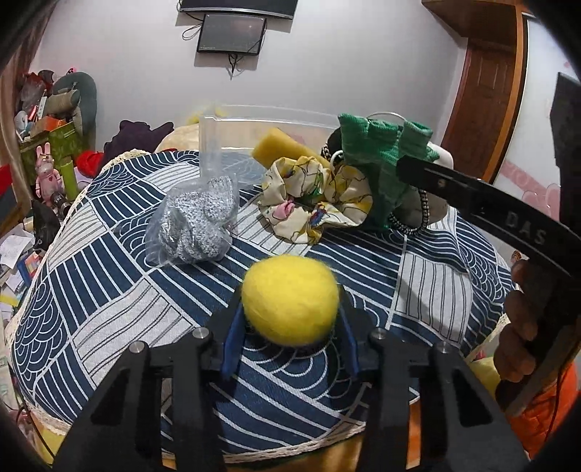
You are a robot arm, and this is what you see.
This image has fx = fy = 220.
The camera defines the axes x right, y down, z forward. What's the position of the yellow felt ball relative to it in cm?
(0.0, 2.4, 8.1)
